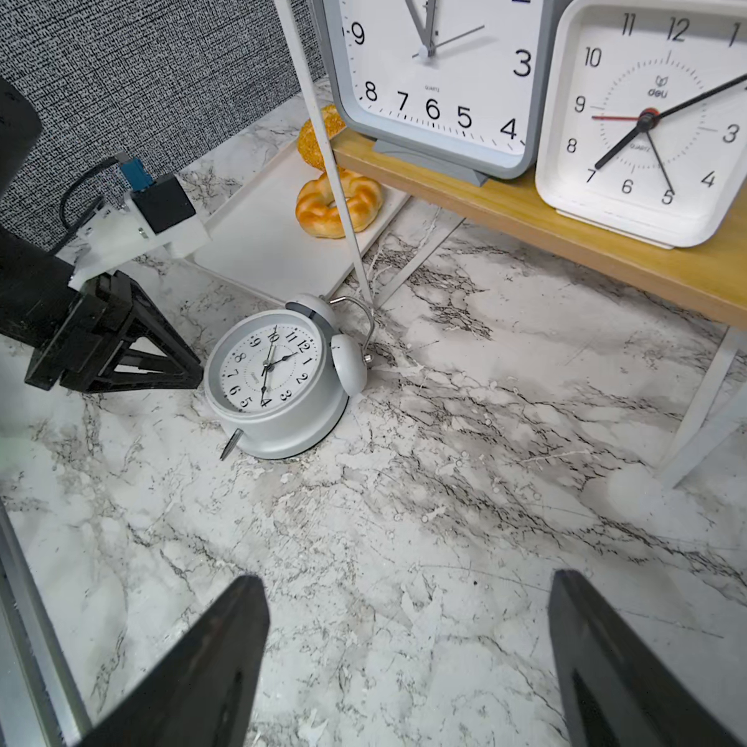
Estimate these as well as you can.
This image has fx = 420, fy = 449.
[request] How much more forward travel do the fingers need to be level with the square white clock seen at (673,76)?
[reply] 5.2 inches along the approach axis.
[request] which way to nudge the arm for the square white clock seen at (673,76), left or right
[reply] The answer is right.
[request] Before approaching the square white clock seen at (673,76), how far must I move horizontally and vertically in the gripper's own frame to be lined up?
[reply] The gripper should go 4.1 inches right and 4.3 inches up.
